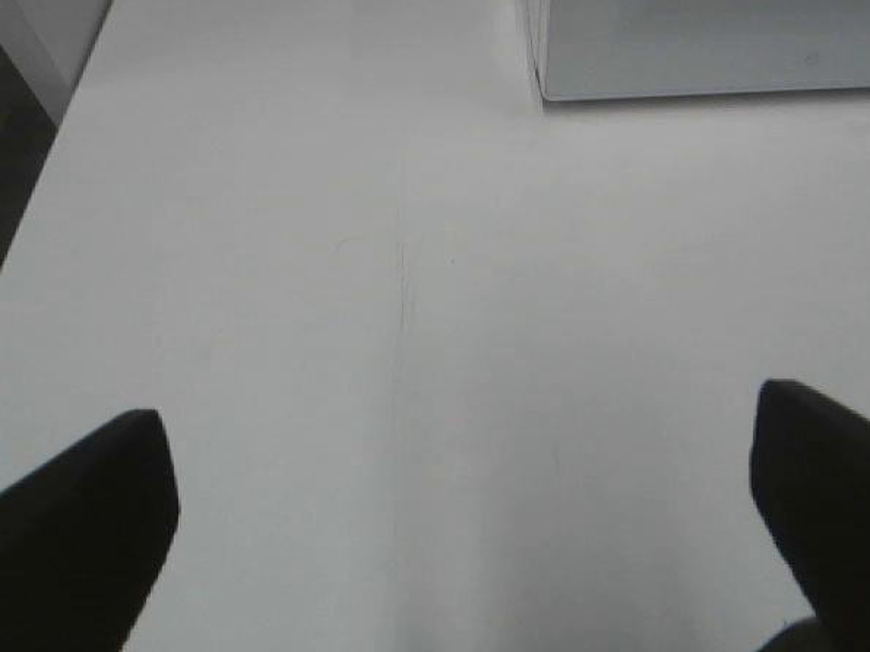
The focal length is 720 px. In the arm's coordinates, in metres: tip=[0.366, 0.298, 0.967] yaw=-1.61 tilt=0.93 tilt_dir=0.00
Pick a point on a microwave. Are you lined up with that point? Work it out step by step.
Microwave: pixel (629, 24)
Spot straight below the gripper: (483, 626)
Gap right in the image: about 0.092 m
Gap up in the image: about 0.314 m
Image right, in the arm's axes = (cos(yaw), sin(yaw)) = (cos(-1.61), sin(-1.61)) = (-0.039, -0.999)
Image up, in the arm's axes = (-sin(yaw), cos(yaw)) = (0.999, -0.039)
Move = gap right * image right + gap up * image up = 0.092 * (-0.039, -0.999) + 0.314 * (0.999, -0.039) = (0.310, -0.104) m
New position = tip + move = (0.366, 0.298) + (0.310, -0.104) = (0.676, 0.194) m
Distance to move = sqrt(0.310^2 + (-0.104)^2) = 0.327 m
Lined up (within 0.02 m)? 0.327 >= 0.02, so no
